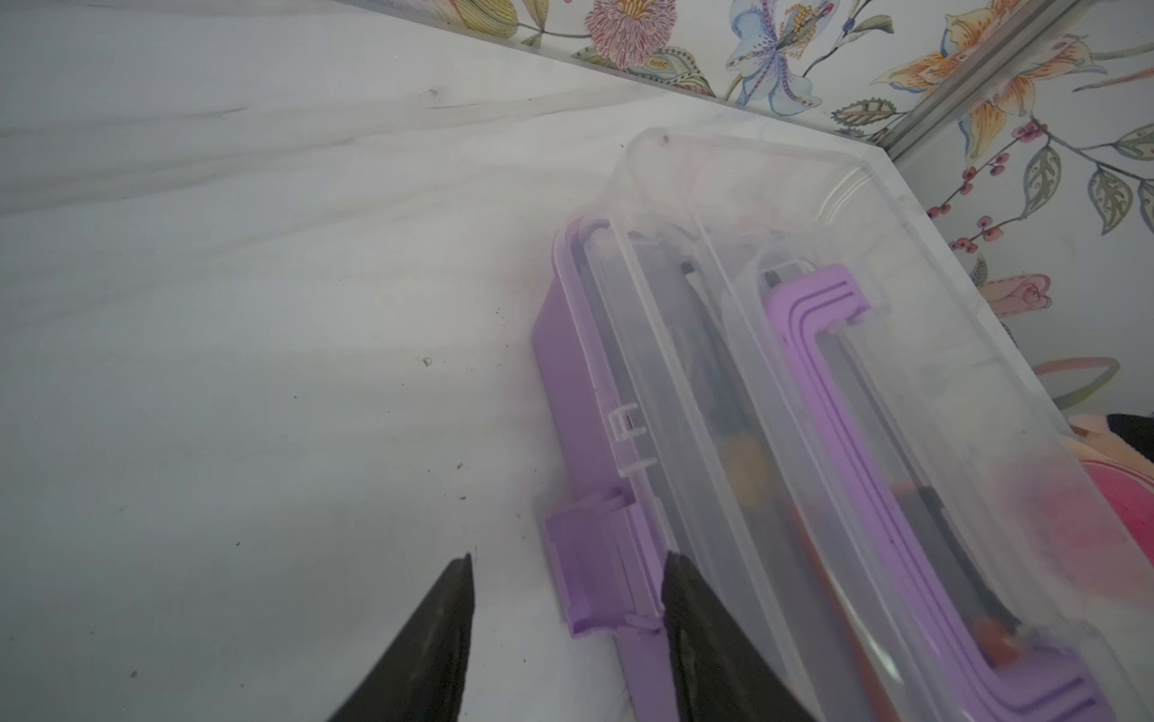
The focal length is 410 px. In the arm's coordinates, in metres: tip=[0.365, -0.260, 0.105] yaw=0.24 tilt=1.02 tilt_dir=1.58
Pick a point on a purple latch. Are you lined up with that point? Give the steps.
Purple latch: pixel (1047, 688)
Spot straight below the gripper: (490, 590)
Offset right in the picture: about 0.115 m
Offset up in the picture: about -0.021 m
Picture right, in the arm's axes = (cos(yaw), sin(yaw)) = (cos(0.24), sin(0.24)) = (0.971, 0.238)
Picture up, in the arm's axes = (-sin(yaw), cos(yaw)) = (-0.238, 0.971)
Move = offset right * picture right + offset up * picture up = 0.115 * (0.971, 0.238) + (-0.021) * (-0.238, 0.971) = (0.117, 0.007) m
New position = tip + move = (0.365, -0.260) + (0.117, 0.007) = (0.482, -0.253) m
Distance to move = sqrt(0.117^2 + 0.007^2) = 0.117 m
Lined up (within 0.02 m)? 0.117 >= 0.02, so no
